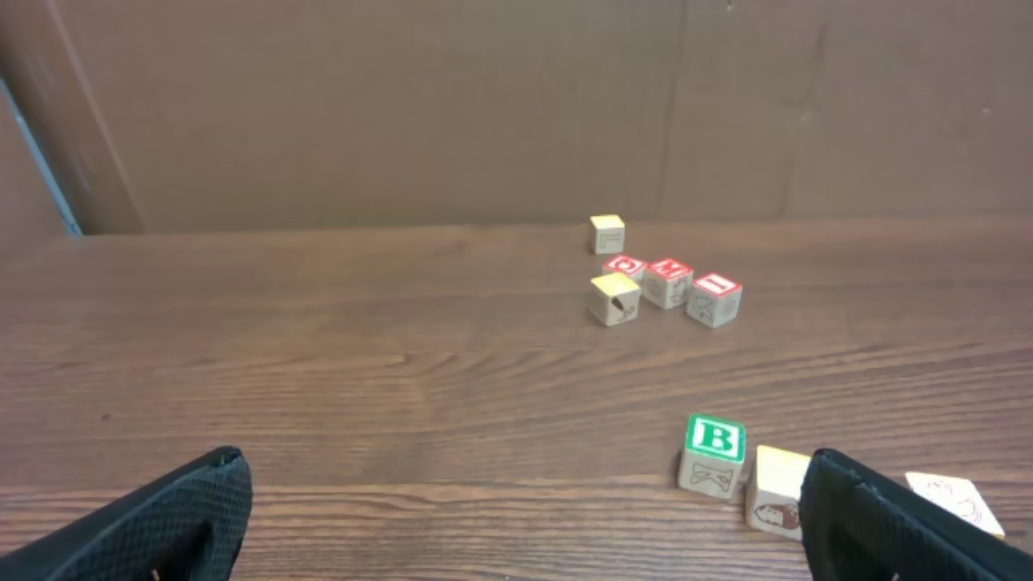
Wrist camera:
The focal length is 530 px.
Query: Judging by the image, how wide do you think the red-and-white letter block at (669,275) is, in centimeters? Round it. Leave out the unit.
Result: 4
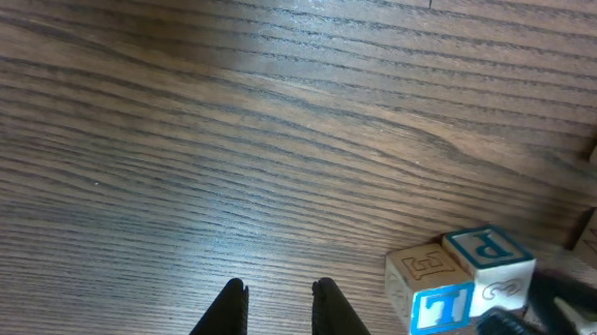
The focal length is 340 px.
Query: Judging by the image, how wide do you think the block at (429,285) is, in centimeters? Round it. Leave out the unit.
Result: 4
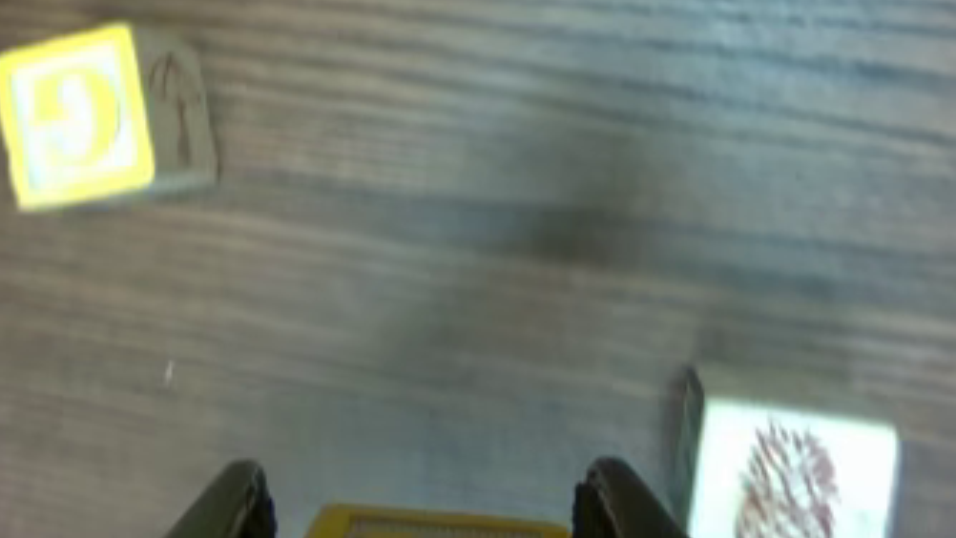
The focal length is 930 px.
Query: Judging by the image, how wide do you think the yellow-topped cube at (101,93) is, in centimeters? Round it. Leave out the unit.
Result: 4
